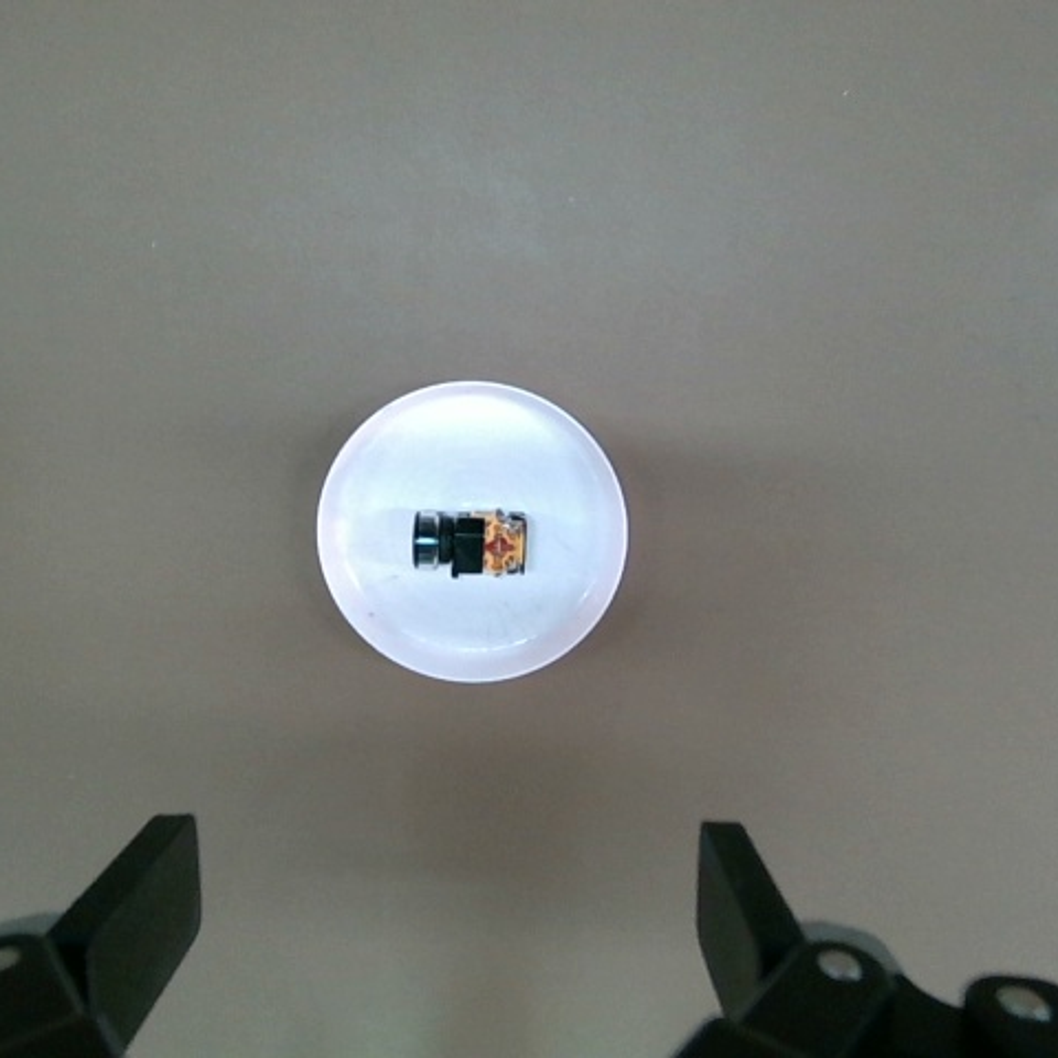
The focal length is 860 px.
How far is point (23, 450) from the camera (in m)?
0.514
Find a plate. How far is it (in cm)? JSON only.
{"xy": [455, 446], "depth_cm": 50.9}
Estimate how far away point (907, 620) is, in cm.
53.4
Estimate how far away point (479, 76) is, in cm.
46.5
